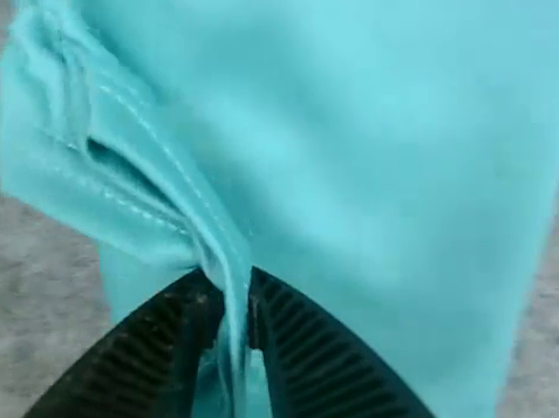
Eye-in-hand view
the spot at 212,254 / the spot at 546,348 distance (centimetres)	13.8
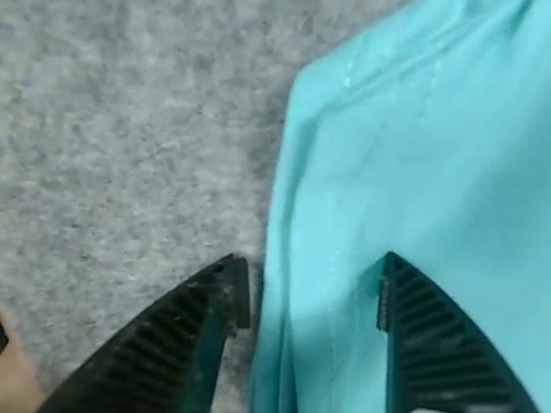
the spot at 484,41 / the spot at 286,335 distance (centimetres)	7.6
